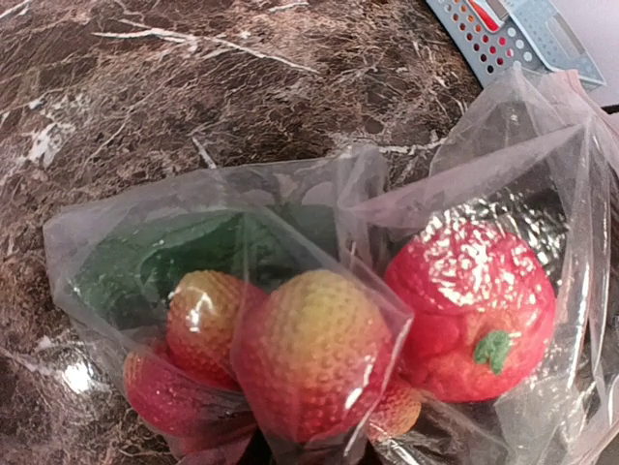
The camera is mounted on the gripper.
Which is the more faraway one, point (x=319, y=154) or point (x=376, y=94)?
point (x=376, y=94)
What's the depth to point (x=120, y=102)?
roughly 17.1 centimeters
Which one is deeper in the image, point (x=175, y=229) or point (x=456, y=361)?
point (x=175, y=229)
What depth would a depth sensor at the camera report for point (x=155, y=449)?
roughly 13.3 centimeters
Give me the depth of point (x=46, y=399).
roughly 12.0 centimeters
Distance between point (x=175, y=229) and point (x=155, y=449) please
roughly 11.5 centimeters
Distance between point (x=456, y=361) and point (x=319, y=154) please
roughly 15.6 centimeters
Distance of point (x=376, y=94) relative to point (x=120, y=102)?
roughly 18.3 centimeters
